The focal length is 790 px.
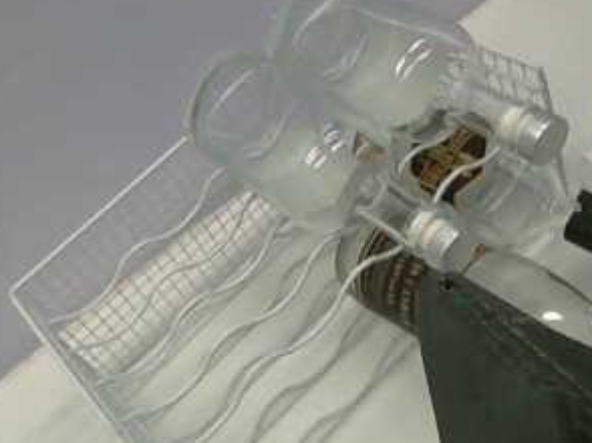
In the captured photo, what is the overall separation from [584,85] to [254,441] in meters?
0.42

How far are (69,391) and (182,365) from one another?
0.11 m

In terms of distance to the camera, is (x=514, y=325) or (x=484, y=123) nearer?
(x=514, y=325)

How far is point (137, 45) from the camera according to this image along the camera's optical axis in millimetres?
646

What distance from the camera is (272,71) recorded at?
24.58 inches

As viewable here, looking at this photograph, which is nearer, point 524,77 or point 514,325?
point 514,325

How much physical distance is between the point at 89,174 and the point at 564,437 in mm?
633

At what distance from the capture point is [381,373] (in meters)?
0.61

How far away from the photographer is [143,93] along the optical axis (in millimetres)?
673

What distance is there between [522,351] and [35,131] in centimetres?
59.0

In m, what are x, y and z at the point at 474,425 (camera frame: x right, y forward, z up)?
(0.026, 0.120, -0.030)

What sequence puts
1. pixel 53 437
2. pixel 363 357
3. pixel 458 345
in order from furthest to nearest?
pixel 53 437, pixel 363 357, pixel 458 345

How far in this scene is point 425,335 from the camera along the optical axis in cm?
14.8

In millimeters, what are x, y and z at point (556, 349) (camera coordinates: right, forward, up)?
(33, 105, -16)

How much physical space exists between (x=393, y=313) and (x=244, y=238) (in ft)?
0.73

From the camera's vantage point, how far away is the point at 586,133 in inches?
26.97

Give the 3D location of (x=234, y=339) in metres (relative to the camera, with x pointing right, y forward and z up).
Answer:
(-0.053, 0.674, -0.100)

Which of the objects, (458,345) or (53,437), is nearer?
(458,345)

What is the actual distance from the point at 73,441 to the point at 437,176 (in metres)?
0.38

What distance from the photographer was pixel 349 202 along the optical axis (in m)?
0.53

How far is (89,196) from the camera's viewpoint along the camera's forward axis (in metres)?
0.69

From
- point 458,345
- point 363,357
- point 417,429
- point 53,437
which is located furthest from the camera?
point 53,437

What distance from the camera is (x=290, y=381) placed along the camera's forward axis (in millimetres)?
631
